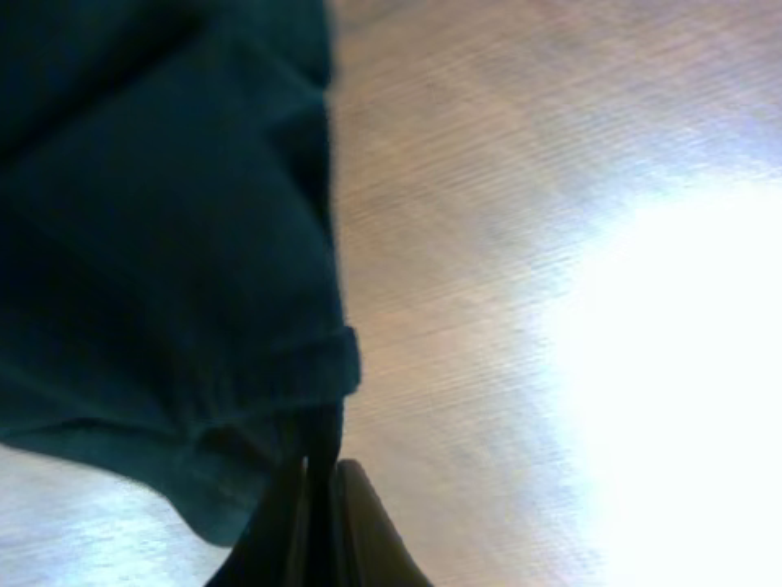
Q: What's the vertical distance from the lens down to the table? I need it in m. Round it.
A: 0.15 meters
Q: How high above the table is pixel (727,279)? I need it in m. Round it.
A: 0.00 meters
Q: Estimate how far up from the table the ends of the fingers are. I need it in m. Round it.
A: 0.07 meters
